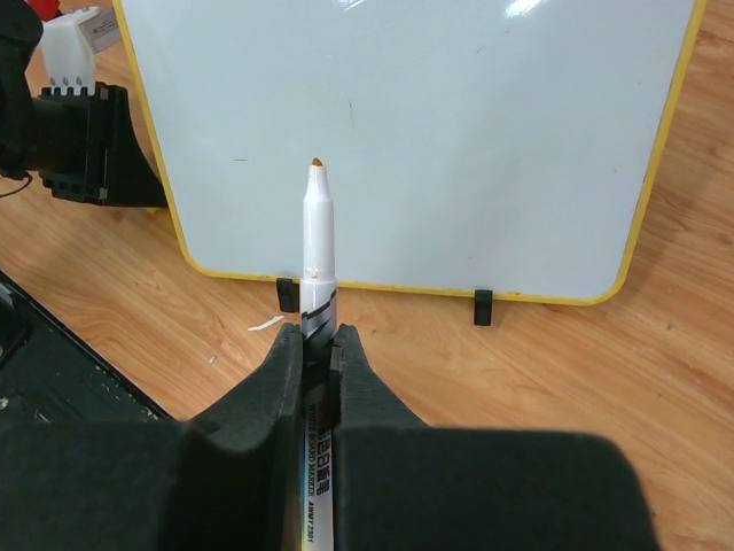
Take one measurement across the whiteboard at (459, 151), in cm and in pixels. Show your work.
Actual size ≈ 33.9 cm
Edge pixels: (158, 151), (658, 151)
Size in the image = 658 - 158 = 500 px
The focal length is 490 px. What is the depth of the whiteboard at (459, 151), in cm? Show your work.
Distance from the camera = focal length * actual size / size in the image = 490 * 33.9 / 500 = 33.2 cm
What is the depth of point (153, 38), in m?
0.325
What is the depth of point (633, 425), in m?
0.354
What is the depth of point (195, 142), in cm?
36.1
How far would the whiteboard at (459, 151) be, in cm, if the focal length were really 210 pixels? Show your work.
Distance from the camera = focal length * actual size / size in the image = 210 * 33.9 / 500 = 14.2 cm
